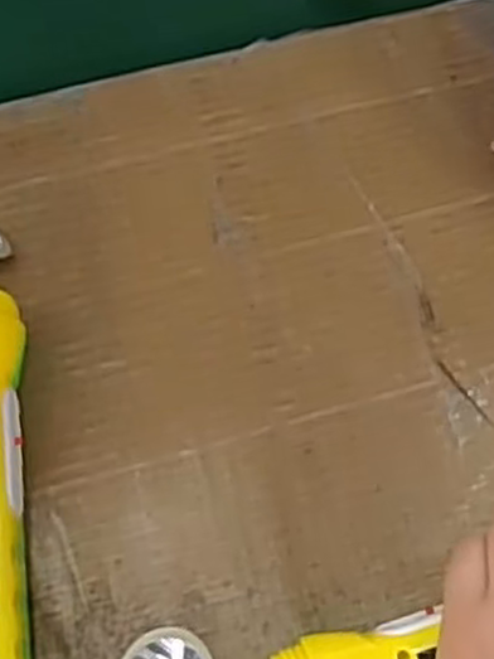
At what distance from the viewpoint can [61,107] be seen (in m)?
0.447

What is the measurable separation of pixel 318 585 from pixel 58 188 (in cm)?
20.9

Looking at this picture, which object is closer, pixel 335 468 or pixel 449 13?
pixel 335 468

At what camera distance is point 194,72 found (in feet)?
1.489

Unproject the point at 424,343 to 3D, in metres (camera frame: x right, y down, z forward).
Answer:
(0.075, 0.006, 0.392)

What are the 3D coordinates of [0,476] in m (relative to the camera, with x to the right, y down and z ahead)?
(-0.088, 0.053, 0.349)

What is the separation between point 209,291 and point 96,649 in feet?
0.489

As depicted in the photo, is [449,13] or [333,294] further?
[449,13]

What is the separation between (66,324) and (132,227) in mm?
53

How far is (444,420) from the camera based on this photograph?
1.247 ft

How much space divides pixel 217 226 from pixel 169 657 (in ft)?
0.597

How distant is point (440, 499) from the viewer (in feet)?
1.210

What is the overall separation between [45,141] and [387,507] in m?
0.226

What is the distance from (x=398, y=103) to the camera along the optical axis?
43.9 cm

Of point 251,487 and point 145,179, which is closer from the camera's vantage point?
point 251,487

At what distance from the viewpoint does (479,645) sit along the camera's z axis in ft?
0.955

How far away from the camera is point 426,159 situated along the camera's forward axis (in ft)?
1.399

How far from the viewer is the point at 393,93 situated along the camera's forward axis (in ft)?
1.447

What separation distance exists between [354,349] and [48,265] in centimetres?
13.8

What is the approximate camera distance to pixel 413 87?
0.441m

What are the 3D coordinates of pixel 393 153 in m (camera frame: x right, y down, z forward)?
(0.068, -0.082, 0.428)
